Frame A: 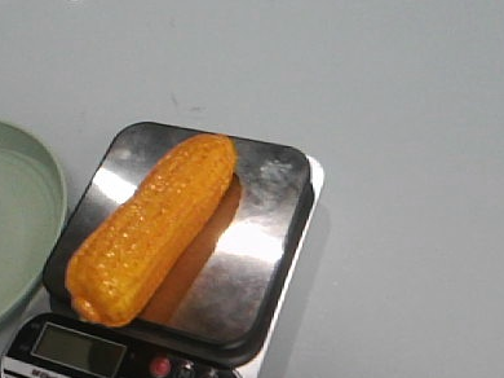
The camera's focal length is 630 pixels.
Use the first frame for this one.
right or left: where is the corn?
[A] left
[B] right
A
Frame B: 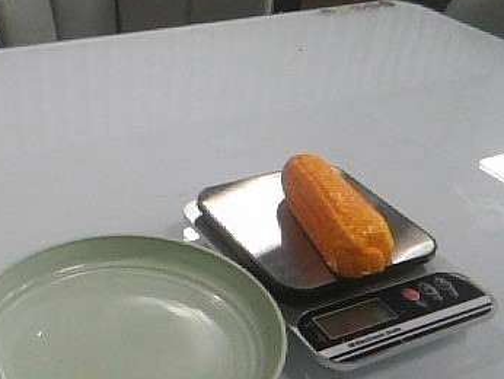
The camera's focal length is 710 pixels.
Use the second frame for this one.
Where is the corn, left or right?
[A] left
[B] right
B
